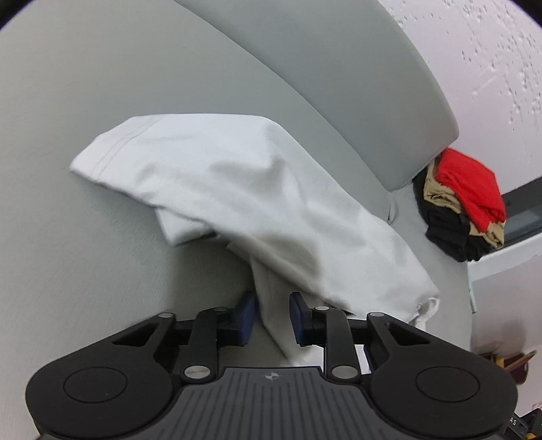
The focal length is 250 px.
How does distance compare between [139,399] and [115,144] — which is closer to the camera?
[139,399]

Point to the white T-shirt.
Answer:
(257,203)

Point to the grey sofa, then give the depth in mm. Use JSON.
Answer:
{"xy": [85, 102], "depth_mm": 102}

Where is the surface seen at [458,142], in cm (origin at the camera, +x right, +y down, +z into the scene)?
(50.6, -26.2, 50.8)

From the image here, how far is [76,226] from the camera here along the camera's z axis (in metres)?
0.087

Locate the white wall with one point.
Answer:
(491, 51)

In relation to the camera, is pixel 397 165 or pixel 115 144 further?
pixel 397 165

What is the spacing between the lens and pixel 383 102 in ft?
1.243

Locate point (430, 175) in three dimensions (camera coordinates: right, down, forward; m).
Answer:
(0.322, -0.129, 0.428)

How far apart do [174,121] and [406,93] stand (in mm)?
440

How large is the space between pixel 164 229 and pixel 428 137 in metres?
0.524

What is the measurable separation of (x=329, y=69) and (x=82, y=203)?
41.3cm

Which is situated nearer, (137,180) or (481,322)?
(137,180)

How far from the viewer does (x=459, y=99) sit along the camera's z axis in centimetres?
42.3

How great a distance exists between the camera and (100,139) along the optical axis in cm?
10.4

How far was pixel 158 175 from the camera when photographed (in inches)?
4.41

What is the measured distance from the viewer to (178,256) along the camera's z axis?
0.123 meters

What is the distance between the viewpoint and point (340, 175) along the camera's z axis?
0.296 meters

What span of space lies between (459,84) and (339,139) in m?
0.425

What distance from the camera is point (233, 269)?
140 millimetres
